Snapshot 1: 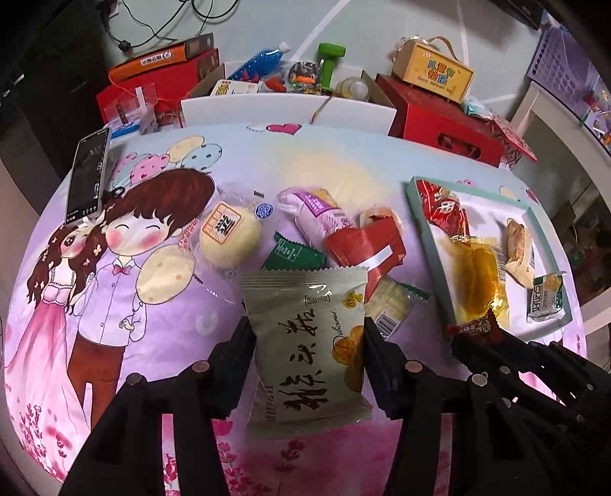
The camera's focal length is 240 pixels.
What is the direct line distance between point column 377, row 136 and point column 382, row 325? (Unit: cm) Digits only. 33.0
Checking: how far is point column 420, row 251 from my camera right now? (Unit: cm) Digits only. 24.2
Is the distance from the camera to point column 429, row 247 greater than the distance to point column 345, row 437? yes
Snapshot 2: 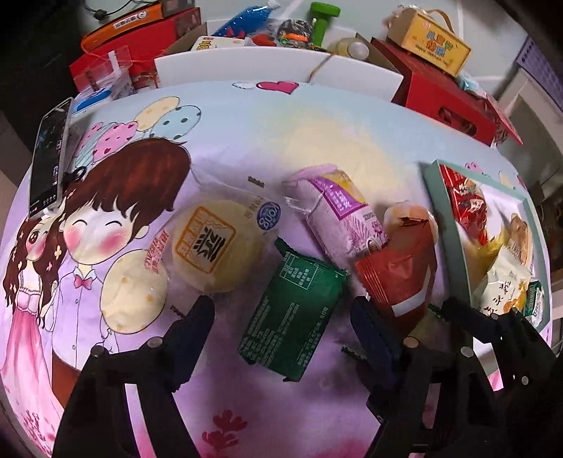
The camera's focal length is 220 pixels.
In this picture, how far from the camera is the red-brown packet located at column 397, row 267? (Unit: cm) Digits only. 10.5
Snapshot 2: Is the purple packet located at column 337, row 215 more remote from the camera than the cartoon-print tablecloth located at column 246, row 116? no
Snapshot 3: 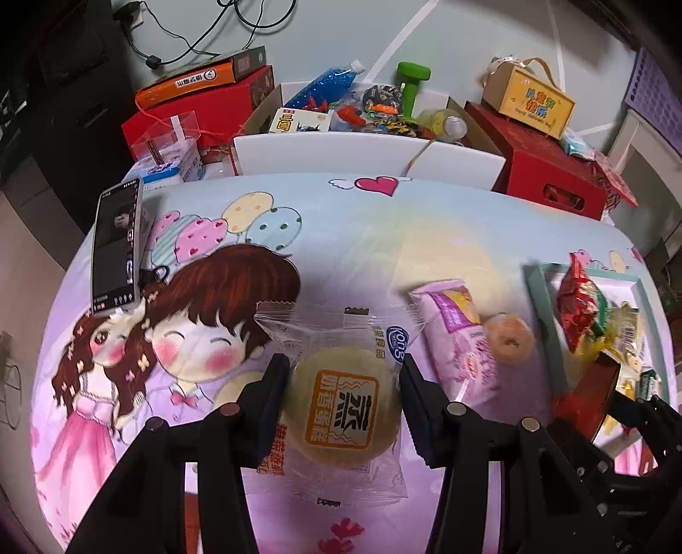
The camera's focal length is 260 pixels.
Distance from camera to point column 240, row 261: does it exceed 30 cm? no
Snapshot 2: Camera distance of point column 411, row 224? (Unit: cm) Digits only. 13.9
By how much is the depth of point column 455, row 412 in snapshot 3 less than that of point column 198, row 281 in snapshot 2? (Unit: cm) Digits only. 3.6
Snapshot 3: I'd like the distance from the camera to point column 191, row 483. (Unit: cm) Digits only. 13.9
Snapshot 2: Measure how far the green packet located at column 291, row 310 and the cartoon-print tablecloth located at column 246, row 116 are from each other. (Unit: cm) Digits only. 19.4
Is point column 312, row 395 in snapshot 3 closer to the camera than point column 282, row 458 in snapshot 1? yes
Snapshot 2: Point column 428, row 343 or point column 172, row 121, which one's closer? point column 428, row 343
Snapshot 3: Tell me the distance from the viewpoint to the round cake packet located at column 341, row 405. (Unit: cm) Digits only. 8.7
